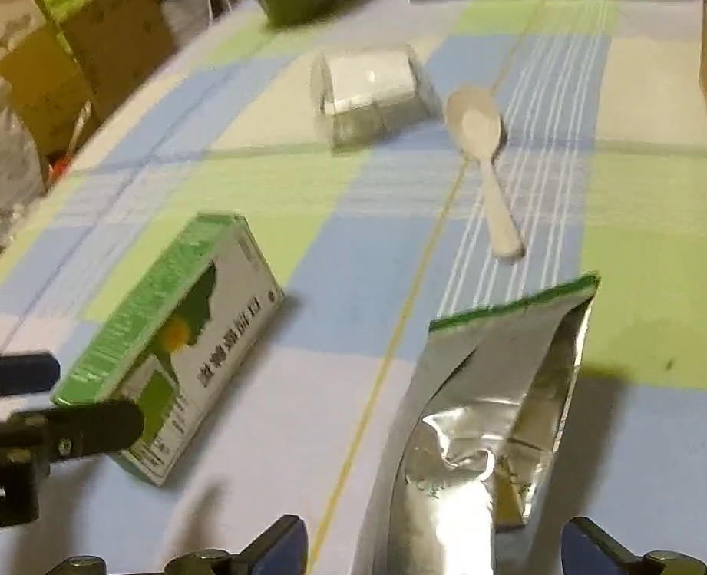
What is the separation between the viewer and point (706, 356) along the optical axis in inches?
8.02

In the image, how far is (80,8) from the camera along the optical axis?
107.3 cm

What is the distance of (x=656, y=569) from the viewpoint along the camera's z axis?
79 millimetres

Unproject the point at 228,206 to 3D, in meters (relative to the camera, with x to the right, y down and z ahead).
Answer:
(-0.085, -0.056, 0.383)

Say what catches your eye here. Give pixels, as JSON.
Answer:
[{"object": "foil pouch", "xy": [483, 464]}]

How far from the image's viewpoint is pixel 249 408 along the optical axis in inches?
9.97

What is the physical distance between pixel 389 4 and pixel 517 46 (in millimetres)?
207

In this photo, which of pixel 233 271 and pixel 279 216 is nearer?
pixel 233 271

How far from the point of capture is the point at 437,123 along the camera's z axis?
38.3 cm

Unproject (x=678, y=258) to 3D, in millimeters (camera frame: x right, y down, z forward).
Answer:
(154, -19, 245)

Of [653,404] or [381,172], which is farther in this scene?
[381,172]

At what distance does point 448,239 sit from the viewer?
0.968 ft

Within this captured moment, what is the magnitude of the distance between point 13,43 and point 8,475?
1629mm

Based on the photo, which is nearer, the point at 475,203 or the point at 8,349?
the point at 475,203

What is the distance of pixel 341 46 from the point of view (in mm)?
530

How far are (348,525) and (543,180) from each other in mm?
216

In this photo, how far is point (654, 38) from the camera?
1.338 feet

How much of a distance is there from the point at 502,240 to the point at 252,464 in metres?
0.16
